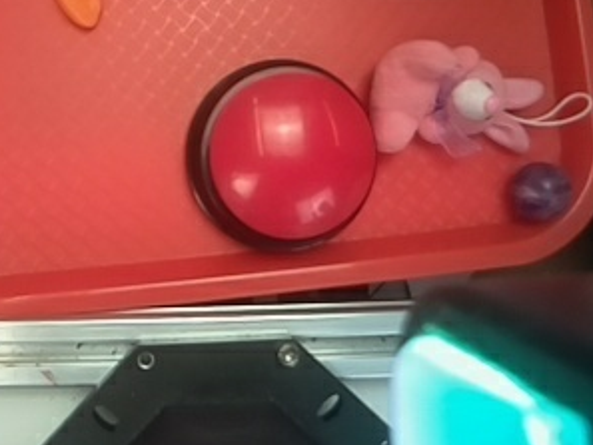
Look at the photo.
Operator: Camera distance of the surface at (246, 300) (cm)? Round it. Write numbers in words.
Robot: Thirty-one centimetres.
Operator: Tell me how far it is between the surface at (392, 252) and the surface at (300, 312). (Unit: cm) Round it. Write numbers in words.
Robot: Five centimetres.
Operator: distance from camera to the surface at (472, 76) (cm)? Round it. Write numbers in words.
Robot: Thirty-one centimetres.
